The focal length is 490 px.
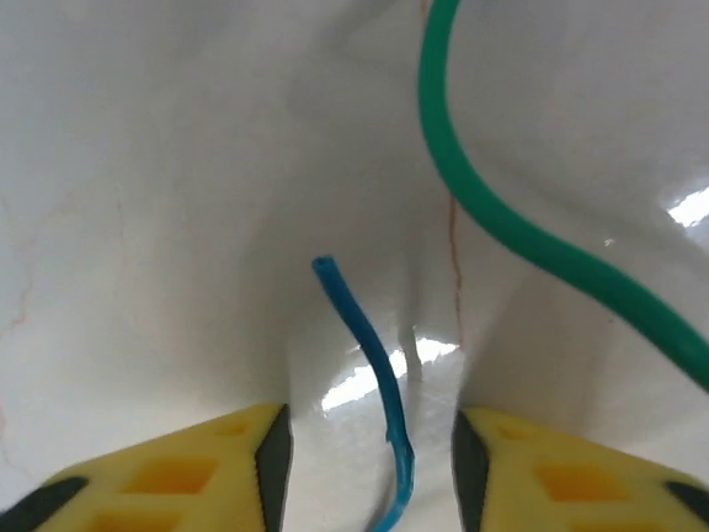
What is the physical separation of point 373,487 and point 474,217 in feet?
0.206

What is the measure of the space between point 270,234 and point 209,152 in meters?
0.016

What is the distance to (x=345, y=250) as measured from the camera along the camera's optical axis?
7.8cm

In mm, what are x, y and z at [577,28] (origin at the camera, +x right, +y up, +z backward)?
(28, 29, -58)

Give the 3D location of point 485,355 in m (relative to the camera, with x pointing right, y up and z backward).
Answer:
(0.022, -0.015, -0.082)

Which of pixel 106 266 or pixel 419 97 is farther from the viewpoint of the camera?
pixel 106 266

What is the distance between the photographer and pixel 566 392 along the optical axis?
0.083m

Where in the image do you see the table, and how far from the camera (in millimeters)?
(160, 145), 75 millimeters

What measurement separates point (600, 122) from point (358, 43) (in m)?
0.034

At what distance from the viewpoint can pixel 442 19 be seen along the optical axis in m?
0.060

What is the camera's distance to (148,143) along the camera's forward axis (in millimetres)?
75

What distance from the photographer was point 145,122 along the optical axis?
0.240ft

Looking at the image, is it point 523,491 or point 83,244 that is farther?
point 83,244

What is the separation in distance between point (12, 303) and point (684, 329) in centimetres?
12.0

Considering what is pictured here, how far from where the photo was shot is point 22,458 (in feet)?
0.384

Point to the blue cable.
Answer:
(356, 319)

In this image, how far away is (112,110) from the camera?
2.89 inches

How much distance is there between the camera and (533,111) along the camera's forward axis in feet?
0.208
